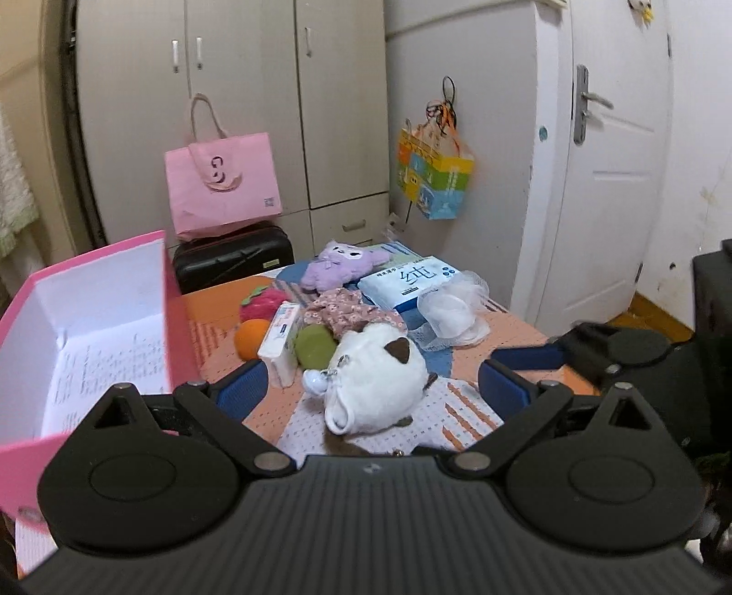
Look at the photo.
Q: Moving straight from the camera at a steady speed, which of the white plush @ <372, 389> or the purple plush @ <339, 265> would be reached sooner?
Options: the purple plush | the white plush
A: the white plush
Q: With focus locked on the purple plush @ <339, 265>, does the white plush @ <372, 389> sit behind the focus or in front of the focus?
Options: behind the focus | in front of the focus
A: in front of the focus
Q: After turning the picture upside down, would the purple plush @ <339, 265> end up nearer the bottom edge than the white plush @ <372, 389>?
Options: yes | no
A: yes
